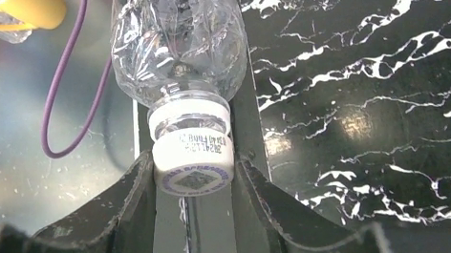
With the gripper fingers opening to 1.3 cm, is the small white cap at (192, 158) too wide to fit between them? Yes or no?
Answer: Yes
For the bottle at (180, 38) to reach the small white cap at (192, 158), which vertical direction in the image does it need to move?
Answer: down
